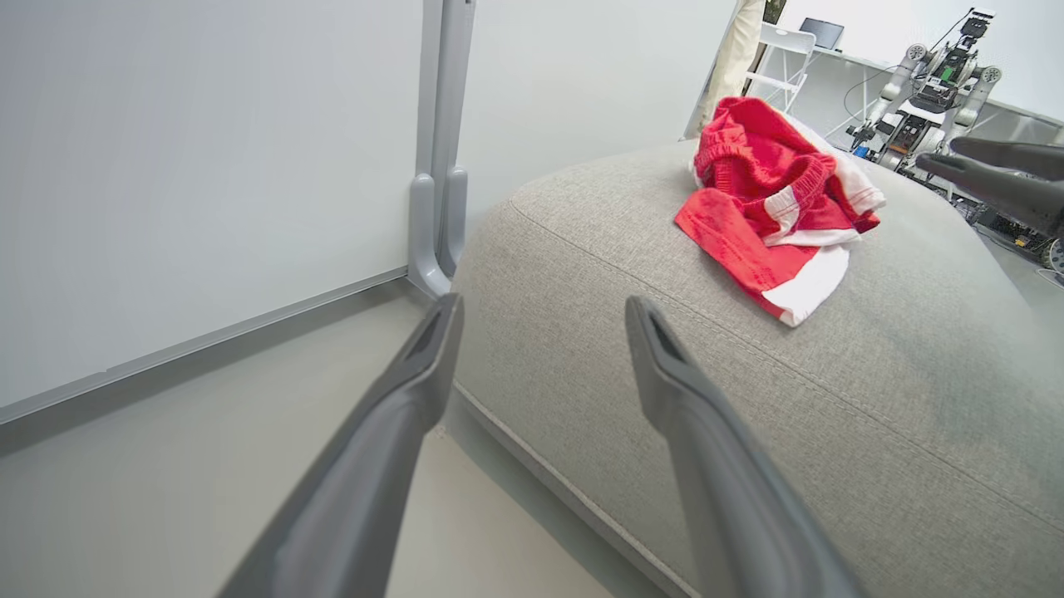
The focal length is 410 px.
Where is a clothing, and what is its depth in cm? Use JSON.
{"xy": [785, 202], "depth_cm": 30.7}
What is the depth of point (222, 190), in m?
0.408
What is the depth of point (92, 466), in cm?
39.0
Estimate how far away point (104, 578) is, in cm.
32.3
